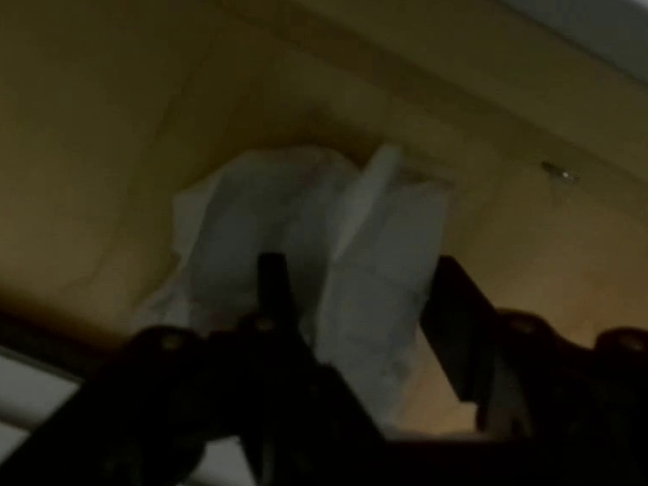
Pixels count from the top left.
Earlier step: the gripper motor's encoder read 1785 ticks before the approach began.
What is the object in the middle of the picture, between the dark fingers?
A crumpled white paper or tissue
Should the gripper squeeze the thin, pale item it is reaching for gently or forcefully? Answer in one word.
Gently
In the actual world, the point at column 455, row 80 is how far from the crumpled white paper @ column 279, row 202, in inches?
3.0
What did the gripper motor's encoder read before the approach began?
The encoder read 1785 ticks before the approach began.
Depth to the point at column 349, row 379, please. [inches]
6.6
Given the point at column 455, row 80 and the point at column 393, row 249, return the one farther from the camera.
point at column 393, row 249
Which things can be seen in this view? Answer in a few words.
Crumpled white paper, black gripper fingers, tan surface, small shiny bit
